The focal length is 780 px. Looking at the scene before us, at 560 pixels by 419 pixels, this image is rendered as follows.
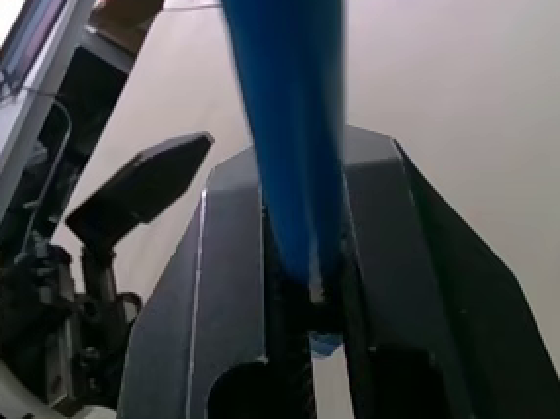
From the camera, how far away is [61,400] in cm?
29.5

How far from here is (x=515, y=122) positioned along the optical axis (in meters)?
0.27

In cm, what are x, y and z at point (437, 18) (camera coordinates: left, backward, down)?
(-6.9, -33.3, -8.3)

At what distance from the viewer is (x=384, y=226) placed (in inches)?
2.89

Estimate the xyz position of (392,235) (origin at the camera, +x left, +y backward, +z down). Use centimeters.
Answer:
(-1.0, -7.3, 0.2)

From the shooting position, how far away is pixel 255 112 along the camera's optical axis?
0.204ft

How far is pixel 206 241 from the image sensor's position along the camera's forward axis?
7.7 centimetres

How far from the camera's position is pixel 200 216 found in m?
0.08

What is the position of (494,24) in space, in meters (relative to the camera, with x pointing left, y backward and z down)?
(-0.084, -0.301, -0.073)

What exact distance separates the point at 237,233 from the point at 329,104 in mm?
20

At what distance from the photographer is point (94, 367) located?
0.29 meters

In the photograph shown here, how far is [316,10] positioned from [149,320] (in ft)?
0.11

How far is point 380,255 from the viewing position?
0.232ft

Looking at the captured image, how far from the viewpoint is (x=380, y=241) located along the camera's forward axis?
0.07m
